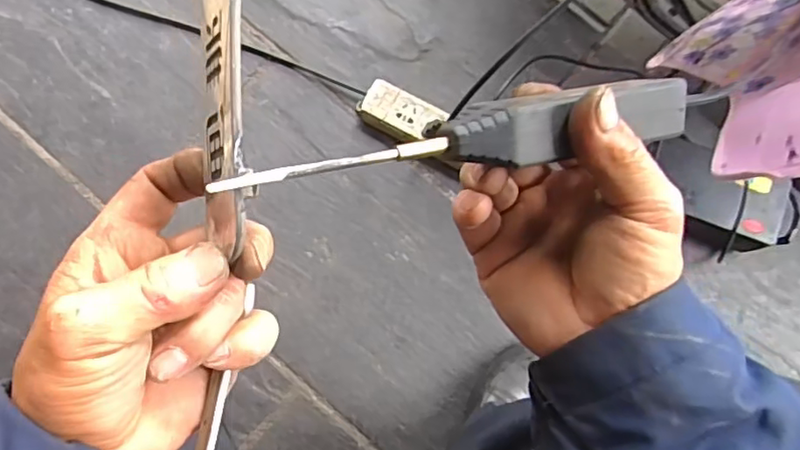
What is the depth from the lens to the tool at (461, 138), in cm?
23.5
